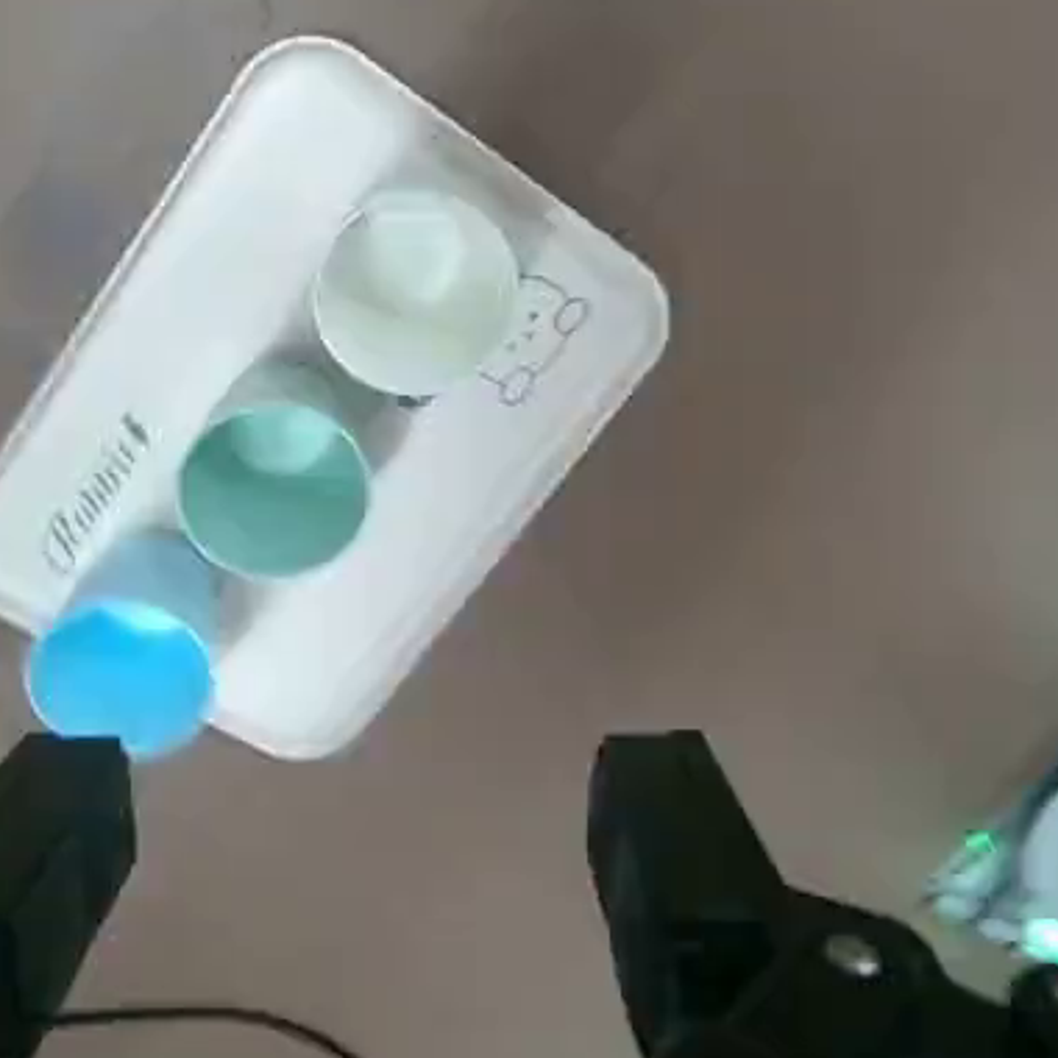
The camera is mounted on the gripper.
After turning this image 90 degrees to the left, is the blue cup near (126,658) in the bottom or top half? bottom
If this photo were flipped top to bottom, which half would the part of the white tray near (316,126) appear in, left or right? left
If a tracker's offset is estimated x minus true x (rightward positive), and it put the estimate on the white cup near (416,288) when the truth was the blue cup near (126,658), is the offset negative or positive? positive
